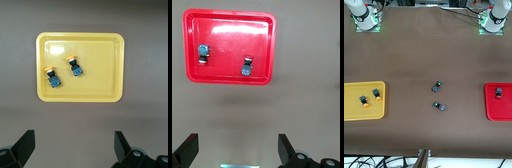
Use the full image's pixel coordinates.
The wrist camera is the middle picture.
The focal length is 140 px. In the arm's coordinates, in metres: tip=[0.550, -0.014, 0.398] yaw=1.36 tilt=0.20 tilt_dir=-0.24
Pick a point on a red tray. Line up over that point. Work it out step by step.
Red tray: pixel (229, 35)
Spot straight below the gripper: (245, 73)
Offset right in the image ≈ -0.058 m
Offset up in the image ≈ 0.143 m
Image right, in the arm's axes = (cos(yaw), sin(yaw)) = (cos(1.36), sin(1.36)) = (0.209, 0.978)
Image up, in the arm's axes = (-sin(yaw), cos(yaw)) = (-0.978, 0.209)
Move = offset right × image right + offset up × image up = -0.058 × (0.209, 0.978) + 0.143 × (-0.978, 0.209) = (-0.152, -0.027) m
New position = tip + move = (0.550, -0.014) + (-0.152, -0.027) = (0.398, -0.041) m
Length of the move = √((-0.152)² + (-0.027)²) = 0.154 m
Lined up before moving (within 0.02 m)? 0.154 ≥ 0.02, so no
